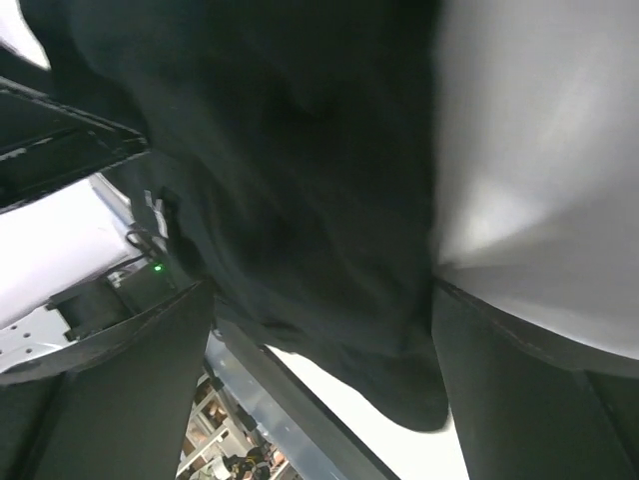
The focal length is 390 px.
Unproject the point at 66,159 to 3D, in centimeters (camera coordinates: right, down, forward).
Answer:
(-13.8, -4.3, 20.9)

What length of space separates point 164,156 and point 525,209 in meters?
0.190

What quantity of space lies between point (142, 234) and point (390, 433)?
42.8 centimetres

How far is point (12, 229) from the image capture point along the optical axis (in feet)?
2.261

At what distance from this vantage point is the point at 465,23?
3.58 inches

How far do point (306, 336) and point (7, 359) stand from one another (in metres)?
0.388

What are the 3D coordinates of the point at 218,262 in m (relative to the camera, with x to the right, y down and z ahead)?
(-0.054, 0.011, 0.204)

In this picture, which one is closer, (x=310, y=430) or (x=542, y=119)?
(x=542, y=119)

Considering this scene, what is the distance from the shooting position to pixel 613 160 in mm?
86

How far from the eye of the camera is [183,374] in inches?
4.40

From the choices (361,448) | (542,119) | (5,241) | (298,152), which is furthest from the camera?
(5,241)

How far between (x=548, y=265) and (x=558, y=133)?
4.0cm

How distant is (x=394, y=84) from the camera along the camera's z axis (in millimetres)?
98

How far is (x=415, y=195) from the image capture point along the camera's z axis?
11.7cm

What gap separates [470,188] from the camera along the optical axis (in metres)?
0.116

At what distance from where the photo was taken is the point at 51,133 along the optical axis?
202 millimetres

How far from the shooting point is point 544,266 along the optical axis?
11.3 centimetres

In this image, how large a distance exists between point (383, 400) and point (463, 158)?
0.130m

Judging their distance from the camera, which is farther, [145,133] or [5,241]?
[5,241]

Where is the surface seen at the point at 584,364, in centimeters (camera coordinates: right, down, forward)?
(4.6, 2.2, 6.8)

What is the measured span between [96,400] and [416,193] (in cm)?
9.4

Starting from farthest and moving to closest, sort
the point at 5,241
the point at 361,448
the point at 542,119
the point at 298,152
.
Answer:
the point at 5,241 > the point at 361,448 > the point at 298,152 > the point at 542,119

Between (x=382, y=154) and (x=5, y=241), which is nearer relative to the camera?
(x=382, y=154)
